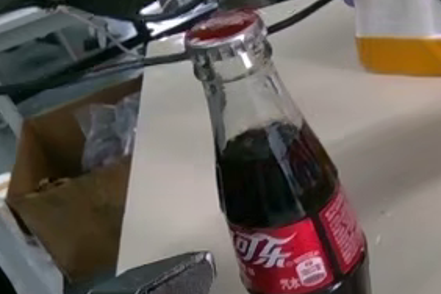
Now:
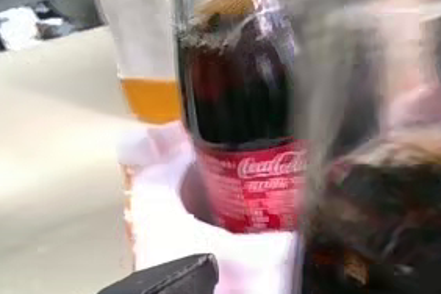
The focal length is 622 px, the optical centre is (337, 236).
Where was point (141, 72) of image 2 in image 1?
[380, 32]
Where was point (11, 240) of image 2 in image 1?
hidden
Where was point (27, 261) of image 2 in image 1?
hidden
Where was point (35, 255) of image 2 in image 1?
hidden
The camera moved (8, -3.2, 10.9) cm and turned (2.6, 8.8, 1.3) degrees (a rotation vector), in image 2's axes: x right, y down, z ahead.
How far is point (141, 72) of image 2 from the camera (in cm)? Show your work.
Same point in image 1: (380, 32)
Lens distortion: small
Without the rotation = (380, 32) rotated by (-2.6, -8.8, -1.3) degrees = (280, 63)
Shift in x = 280 − 141 = 139 px
Pixels from centre = 280 − 337 = -57 px
Depth = (focal length × move right − pixels from centre × move ahead) ÷ shift = (622 × 8 − (-57) × 10.9) ÷ 139 = (4976 − (-621.3)) ÷ 139 = 5597.3 ÷ 139 = 40.3 cm
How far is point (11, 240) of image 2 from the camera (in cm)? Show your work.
Same point in image 1: hidden, so can't triangulate
Depth by eye ≈ 33.7 cm
